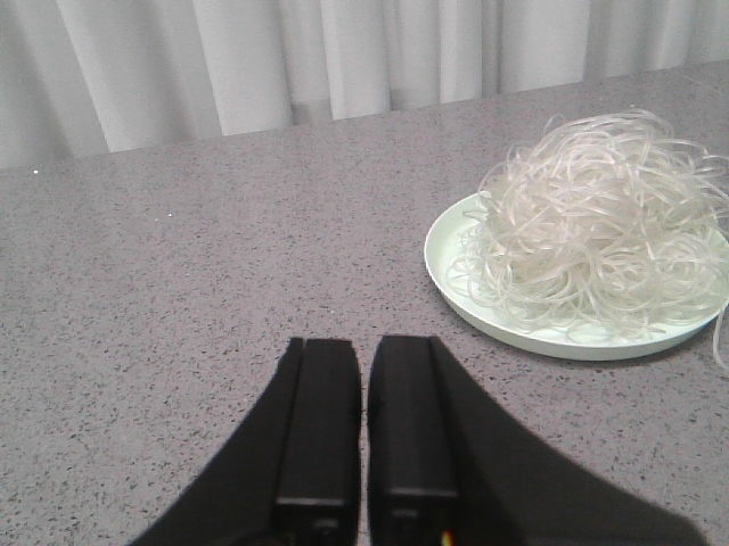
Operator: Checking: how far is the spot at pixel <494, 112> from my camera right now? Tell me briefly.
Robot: From the viewpoint of this photo, the spot at pixel <494, 112> is 61.5 cm away.
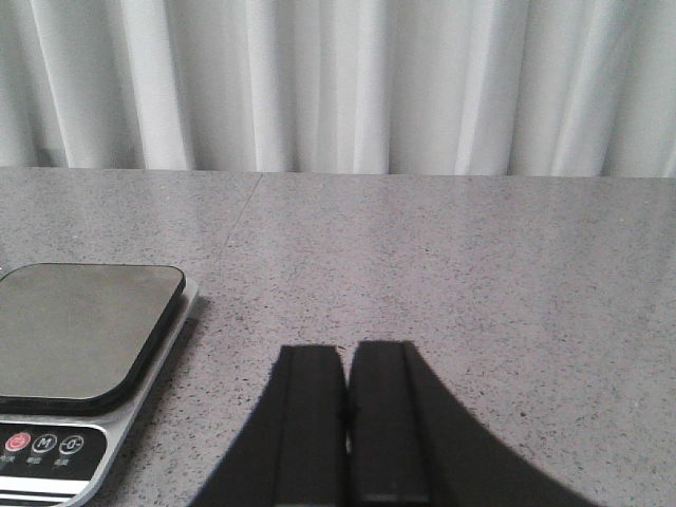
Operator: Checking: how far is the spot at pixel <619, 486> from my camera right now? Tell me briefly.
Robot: From the viewpoint of this photo, the spot at pixel <619, 486> is 27.9 cm away.
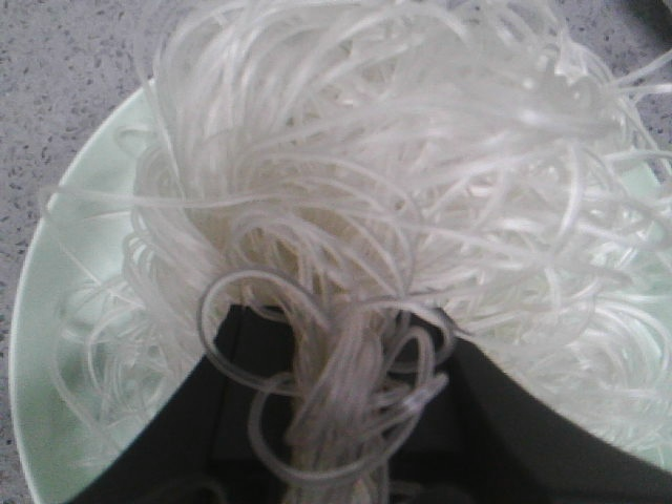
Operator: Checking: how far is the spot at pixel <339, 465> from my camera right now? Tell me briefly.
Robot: From the viewpoint of this photo, the spot at pixel <339, 465> is 8.3 cm away.
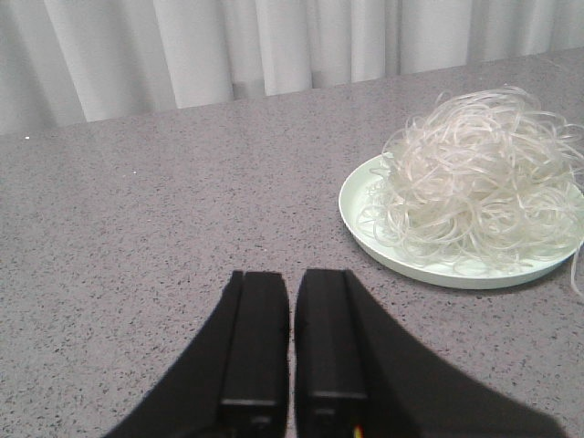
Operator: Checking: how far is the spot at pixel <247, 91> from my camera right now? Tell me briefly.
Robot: From the viewpoint of this photo, the spot at pixel <247, 91> is 68.7 cm away.
